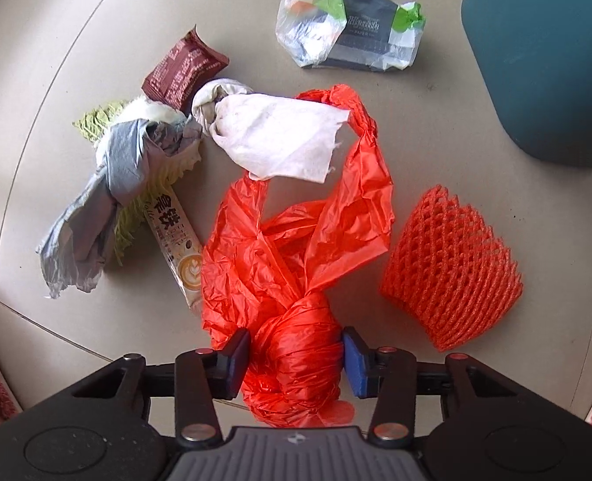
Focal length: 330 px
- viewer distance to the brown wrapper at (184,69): 21 centimetres
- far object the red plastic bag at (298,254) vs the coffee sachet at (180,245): the coffee sachet
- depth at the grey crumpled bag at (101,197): 17 centimetres
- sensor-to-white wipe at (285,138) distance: 14 centimetres
